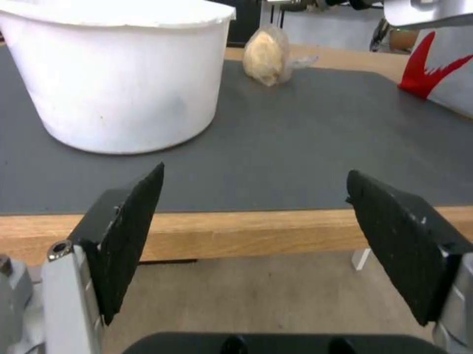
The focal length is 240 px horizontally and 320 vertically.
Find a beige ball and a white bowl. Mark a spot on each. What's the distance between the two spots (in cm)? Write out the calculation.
Beige ball: pixel (266, 56), depth ~ 41.0 cm
White bowl: pixel (118, 74), depth ~ 18.2 cm
Difference in the image plane ~ 17.2 cm
Depth difference = 41.0 - 18.2 = 22.8 cm
Straight-line distance = sqrt(difference in the image plane**2 + depth difference**2) = sqrt(17.2**2 + 22.8**2) = 28.6 cm
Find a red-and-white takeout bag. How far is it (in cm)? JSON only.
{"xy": [439, 74], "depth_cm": 40.8}
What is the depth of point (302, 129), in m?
0.31
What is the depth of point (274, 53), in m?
0.41
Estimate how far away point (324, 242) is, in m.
0.20
